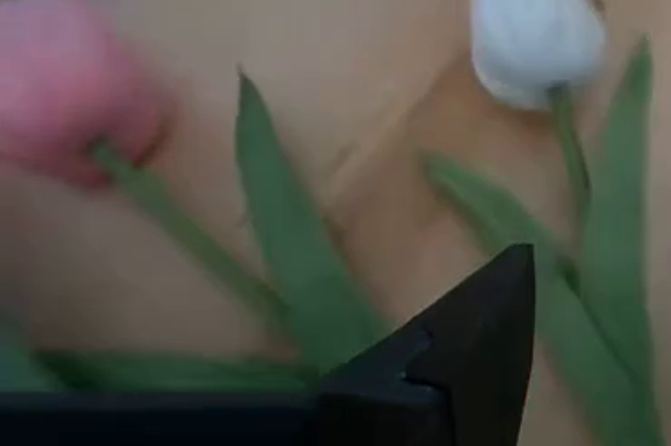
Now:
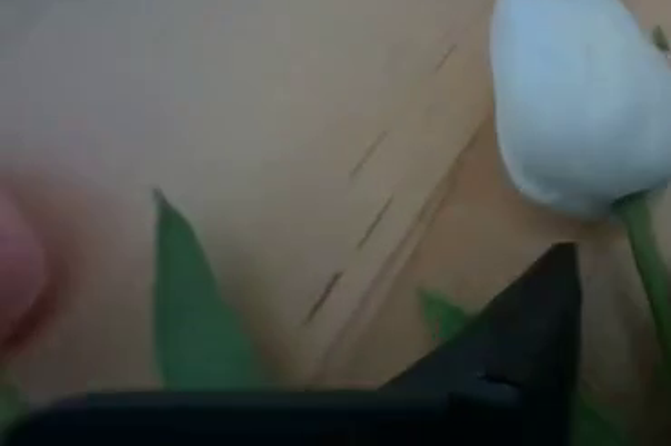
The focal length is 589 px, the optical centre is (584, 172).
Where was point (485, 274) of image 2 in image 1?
[458, 145]
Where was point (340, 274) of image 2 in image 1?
[357, 139]
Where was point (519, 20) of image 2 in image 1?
out of view
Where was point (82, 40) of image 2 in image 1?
out of view
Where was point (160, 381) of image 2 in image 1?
[232, 199]
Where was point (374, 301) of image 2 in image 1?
[380, 158]
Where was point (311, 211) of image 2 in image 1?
[339, 101]
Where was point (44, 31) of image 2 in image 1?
out of view
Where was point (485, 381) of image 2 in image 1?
on the gripper
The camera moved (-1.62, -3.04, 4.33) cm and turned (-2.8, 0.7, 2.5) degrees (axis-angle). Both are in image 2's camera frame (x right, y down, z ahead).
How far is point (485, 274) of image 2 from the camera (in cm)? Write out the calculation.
In image 1: (458, 145)
Lens distortion: small
Corrected for the turn = (458, 145) rotated by (2.8, -0.7, -2.5) degrees = (448, 122)
Disparity in y = 122 - 274 = -152 px
Pixels from centre = 122 - 172 = -50 px
Depth = (focal length * move down - pixels from centre * move ahead) / disparity = (589 * (-3.04) - (-50) * 4.33) / (-152) = (-1790.56 - (-216.5)) / (-152) = -1574.06 / (-152) = 10.4 cm
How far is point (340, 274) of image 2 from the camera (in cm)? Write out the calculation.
In image 1: (357, 139)
Lens distortion: small
Corrected for the turn = (357, 139) rotated by (2.8, -0.7, -2.5) degrees = (346, 120)
Disparity in y = 120 - 274 = -154 px
Pixels from centre = 120 - 172 = -52 px
Depth = (focal length * move down - pixels from centre * move ahead) / disparity = (589 * (-3.04) - (-52) * 4.33) / (-154) = (-1790.56 - (-225.16)) / (-154) = -1565.4 / (-154) = 10.2 cm
